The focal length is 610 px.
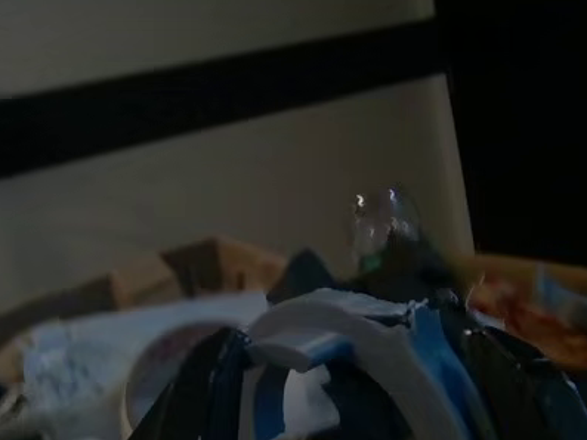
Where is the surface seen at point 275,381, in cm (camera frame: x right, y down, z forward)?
(-0.3, 2.9, 10.7)

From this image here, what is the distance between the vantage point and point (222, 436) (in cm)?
8.3

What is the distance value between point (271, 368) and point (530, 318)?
23.4 centimetres

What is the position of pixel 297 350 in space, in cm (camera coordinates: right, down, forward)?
(0.1, 2.2, 9.8)

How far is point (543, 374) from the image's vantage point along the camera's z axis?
3.11 inches

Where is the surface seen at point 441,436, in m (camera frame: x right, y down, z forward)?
(0.022, 0.032, 0.087)

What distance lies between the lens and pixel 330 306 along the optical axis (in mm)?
102

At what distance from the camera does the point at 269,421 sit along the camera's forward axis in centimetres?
12.9

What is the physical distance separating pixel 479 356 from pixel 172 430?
0.047m

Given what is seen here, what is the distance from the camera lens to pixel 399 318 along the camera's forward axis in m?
0.096

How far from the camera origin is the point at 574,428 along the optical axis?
7.1 cm

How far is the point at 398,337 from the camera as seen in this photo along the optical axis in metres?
0.091

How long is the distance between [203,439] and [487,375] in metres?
0.043

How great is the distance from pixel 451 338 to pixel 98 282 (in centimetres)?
36.0

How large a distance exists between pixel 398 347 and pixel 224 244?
39.4 cm

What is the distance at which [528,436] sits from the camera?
2.99 inches

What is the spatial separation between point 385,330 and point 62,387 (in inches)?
7.71

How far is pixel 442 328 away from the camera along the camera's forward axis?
97 millimetres
